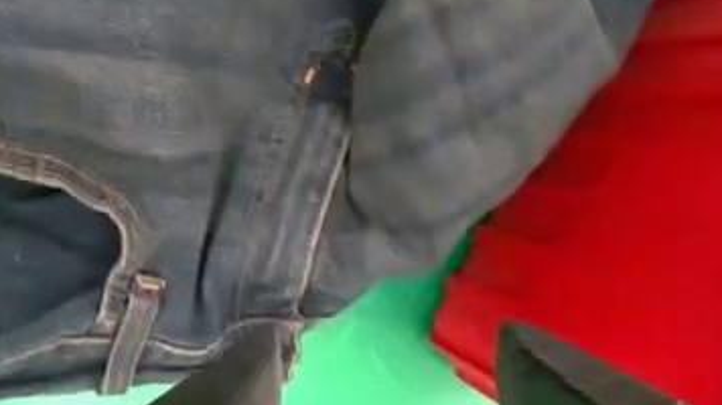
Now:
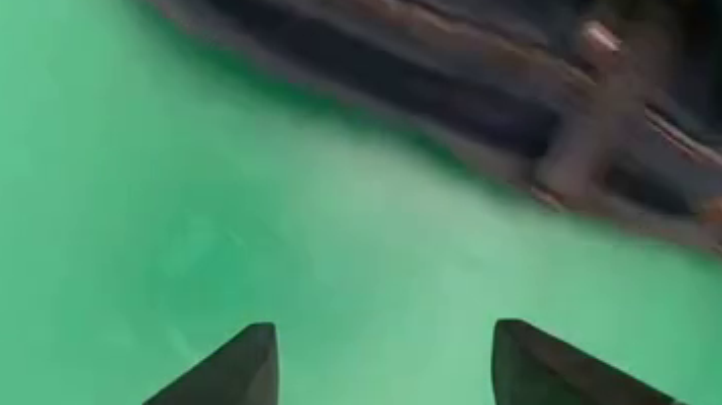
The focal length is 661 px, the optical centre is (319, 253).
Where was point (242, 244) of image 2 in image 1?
out of view
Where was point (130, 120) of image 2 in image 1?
out of view
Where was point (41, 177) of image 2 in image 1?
out of view
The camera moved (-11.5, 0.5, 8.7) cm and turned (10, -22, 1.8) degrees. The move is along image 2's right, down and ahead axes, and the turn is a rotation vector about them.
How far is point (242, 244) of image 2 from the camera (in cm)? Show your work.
Match in image 1: out of view, so can't triangulate
Depth ≈ 19.0 cm
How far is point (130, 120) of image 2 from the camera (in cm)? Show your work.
Match in image 1: out of view, so can't triangulate
Depth ≈ 18.4 cm
